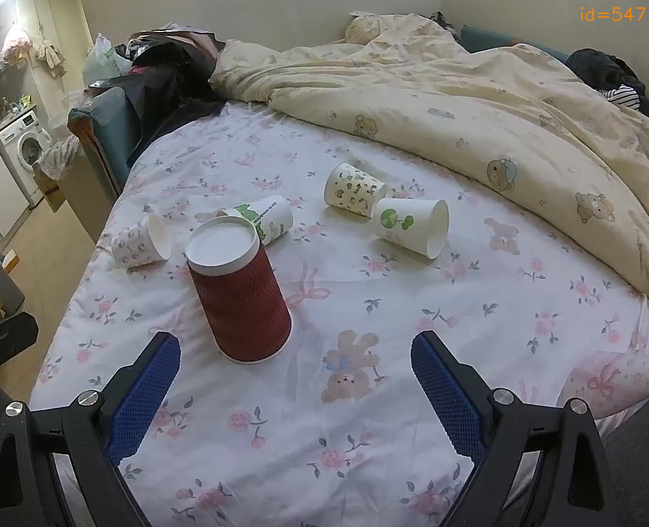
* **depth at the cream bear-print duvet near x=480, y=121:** 0.469 meters.
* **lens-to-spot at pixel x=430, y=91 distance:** 0.648 meters.
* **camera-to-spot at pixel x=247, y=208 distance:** 0.360 meters.
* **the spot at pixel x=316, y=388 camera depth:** 0.259 meters.
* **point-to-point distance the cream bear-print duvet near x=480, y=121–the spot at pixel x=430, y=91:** 0.247 meters.
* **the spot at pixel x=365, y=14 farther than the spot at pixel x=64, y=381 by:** 0.982 meters.
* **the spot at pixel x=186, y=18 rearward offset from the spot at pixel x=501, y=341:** 0.860 meters.
